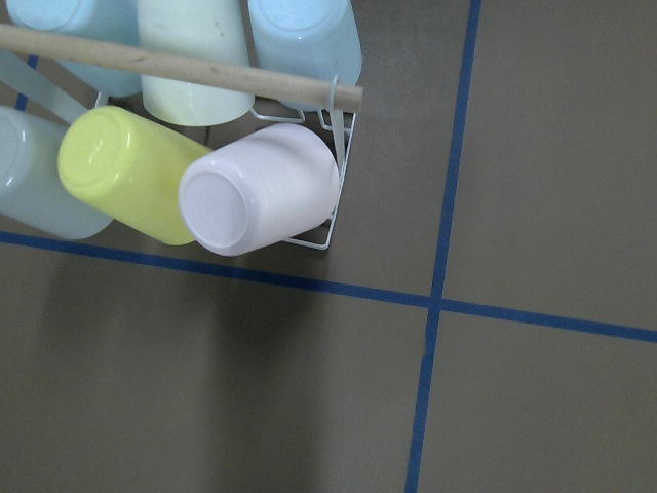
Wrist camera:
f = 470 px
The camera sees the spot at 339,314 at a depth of 16 inches.
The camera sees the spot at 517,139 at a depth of 16 inches.
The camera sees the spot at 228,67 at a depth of 10 inches.
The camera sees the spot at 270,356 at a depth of 16 inches.
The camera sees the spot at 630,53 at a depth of 17 inches.
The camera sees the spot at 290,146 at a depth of 11 inches.
